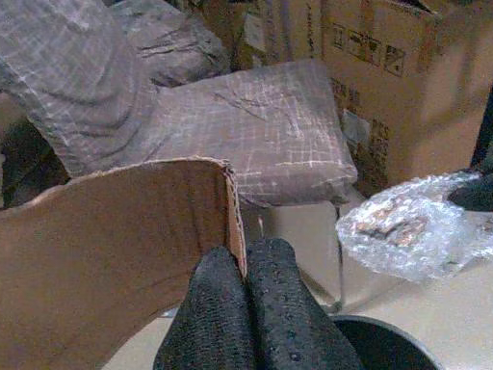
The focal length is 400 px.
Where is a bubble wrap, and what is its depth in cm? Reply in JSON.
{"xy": [407, 233], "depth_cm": 26.3}
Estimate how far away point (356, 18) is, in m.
0.823
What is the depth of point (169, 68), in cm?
99.3
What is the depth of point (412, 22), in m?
0.696
